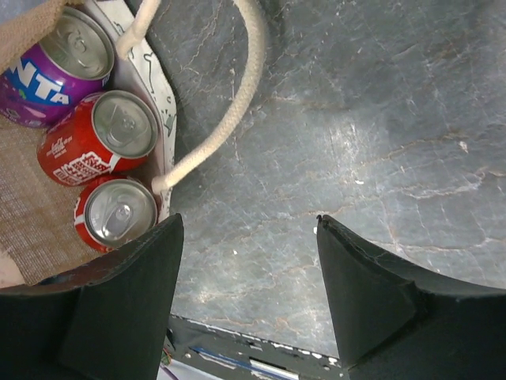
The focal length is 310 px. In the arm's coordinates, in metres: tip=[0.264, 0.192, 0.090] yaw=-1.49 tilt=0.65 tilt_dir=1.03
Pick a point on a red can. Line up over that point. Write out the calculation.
Red can: pixel (107, 134)
Going straight down, the gripper lands at: (313, 163)
Offset right in the picture ≈ -0.138 m
Offset up in the picture ≈ 0.011 m
Picture right, in the arm's axes = (cos(yaw), sin(yaw)) = (cos(-1.49), sin(-1.49)) = (0.081, -0.997)
Picture up, in the arm's axes = (-sin(yaw), cos(yaw)) = (0.997, 0.081)
Move = offset right × picture right + offset up × picture up = -0.138 × (0.081, -0.997) + 0.011 × (0.997, 0.081) = (0.000, 0.138) m
Goal = tip + move = (0.264, 0.192) + (0.000, 0.138) = (0.264, 0.330) m
Distance to move = √(0.000² + 0.138²) = 0.138 m
Lined up already (within 0.02 m)? 0.138 ≥ 0.02, so no
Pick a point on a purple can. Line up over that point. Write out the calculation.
Purple can: pixel (66, 67)
Going straight down, the gripper lands at: (313, 163)
Offset right in the picture ≈ -0.168 m
Offset up in the picture ≈ 0.056 m
Picture right, in the arm's axes = (cos(yaw), sin(yaw)) = (cos(-1.49), sin(-1.49)) = (0.081, -0.997)
Picture up, in the arm's axes = (-sin(yaw), cos(yaw)) = (0.997, 0.081)
Move = offset right × picture right + offset up × picture up = -0.168 × (0.081, -0.997) + 0.056 × (0.997, 0.081) = (0.042, 0.172) m
Goal = tip + move = (0.264, 0.192) + (0.042, 0.172) = (0.306, 0.364) m
Distance to move = √(0.042² + 0.172²) = 0.177 m
Lined up already (within 0.02 m)? 0.177 ≥ 0.02, so no
